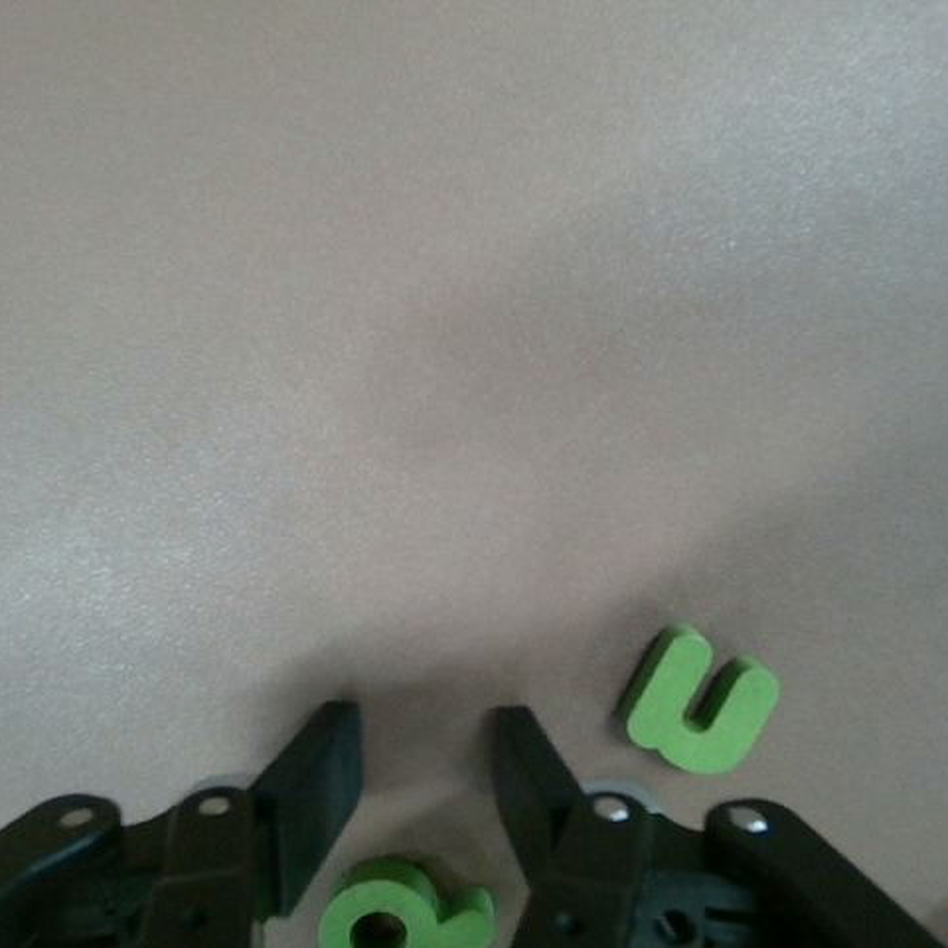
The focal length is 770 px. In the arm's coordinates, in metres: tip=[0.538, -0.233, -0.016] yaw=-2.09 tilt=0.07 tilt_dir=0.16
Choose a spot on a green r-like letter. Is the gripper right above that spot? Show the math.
Green r-like letter: at (399, 911)
Where the gripper would land: (426, 771)
Error right in the image ≈ -0.005 m
Error up in the image ≈ -0.022 m
Image right, in the arm's axes = (cos(yaw), sin(yaw)) = (cos(-2.09), sin(-2.09)) = (-0.496, -0.868)
Image up, in the arm's axes = (-sin(yaw), cos(yaw)) = (0.868, -0.496)
Move = error right × image right + error up × image up = -0.005 × (-0.496, -0.868) + (-0.022) × (0.868, -0.496) = (-0.017, 0.015) m
Target = tip + move = (0.538, -0.233) + (-0.017, 0.015) = (0.521, -0.218) m
Distance to move = √((-0.017)² + 0.015²) = 0.023 m
Lined up (within 0.02 m)? 0.023 ≥ 0.02, so no
